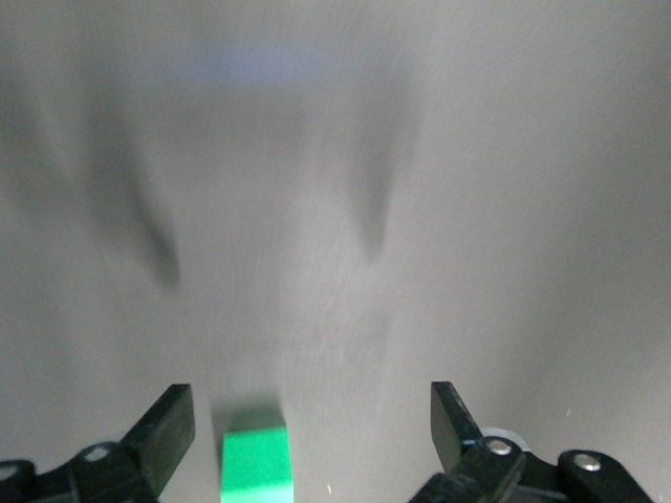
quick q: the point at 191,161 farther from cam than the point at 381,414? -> no
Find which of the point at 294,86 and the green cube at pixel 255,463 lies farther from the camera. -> The green cube at pixel 255,463 sits farther back.
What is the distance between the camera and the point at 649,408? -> That's 28.2 centimeters.
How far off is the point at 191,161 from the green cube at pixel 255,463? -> Somewhere around 15.7 centimeters.
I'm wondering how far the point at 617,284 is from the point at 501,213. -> It's about 9.2 centimeters.
